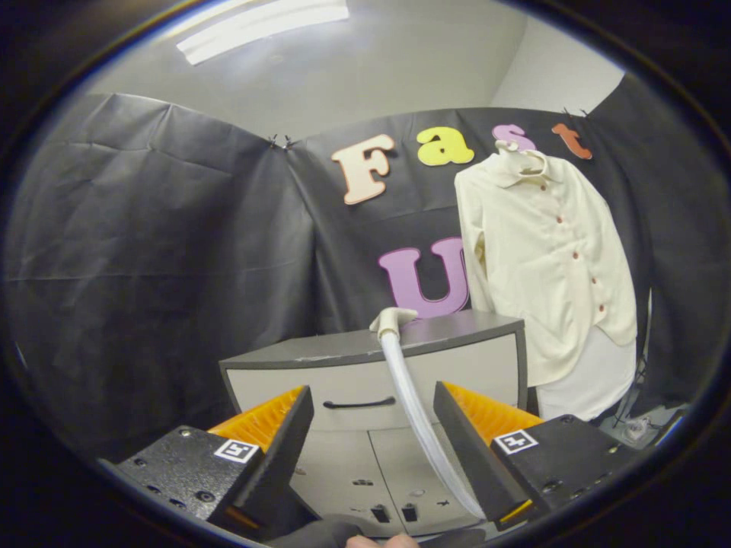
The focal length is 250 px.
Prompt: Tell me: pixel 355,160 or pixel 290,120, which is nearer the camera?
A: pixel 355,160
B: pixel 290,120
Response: A: pixel 355,160

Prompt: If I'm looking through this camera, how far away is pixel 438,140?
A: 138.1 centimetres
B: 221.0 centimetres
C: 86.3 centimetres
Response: C: 86.3 centimetres

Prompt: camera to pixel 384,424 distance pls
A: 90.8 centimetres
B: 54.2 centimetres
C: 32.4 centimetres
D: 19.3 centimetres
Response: C: 32.4 centimetres

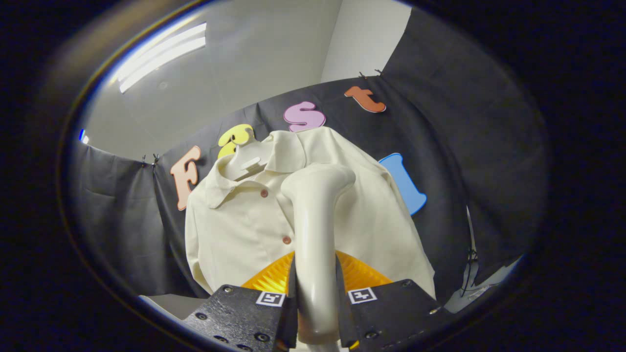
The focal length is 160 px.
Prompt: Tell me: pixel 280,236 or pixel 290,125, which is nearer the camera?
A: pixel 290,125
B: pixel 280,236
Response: B: pixel 280,236

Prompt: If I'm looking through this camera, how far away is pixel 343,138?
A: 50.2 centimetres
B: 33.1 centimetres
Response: B: 33.1 centimetres

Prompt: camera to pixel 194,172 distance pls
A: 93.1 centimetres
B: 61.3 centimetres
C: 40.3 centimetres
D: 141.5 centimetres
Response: B: 61.3 centimetres

